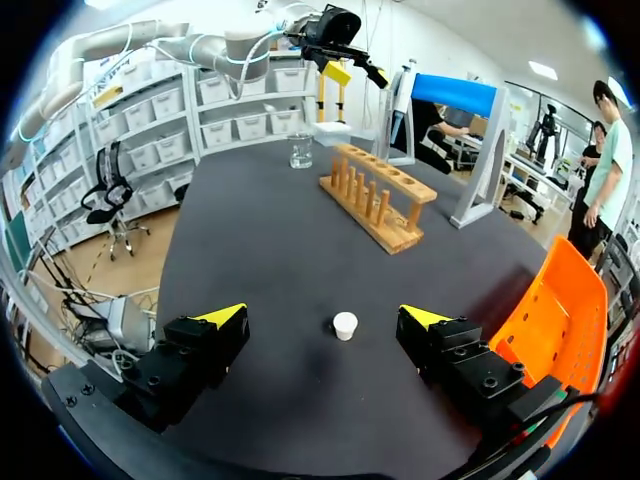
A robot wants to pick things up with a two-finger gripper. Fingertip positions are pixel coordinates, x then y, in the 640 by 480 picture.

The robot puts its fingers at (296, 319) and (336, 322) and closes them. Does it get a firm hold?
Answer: No

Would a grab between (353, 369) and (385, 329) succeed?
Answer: No

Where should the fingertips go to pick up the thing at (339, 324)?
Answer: [[322, 327], [365, 333]]

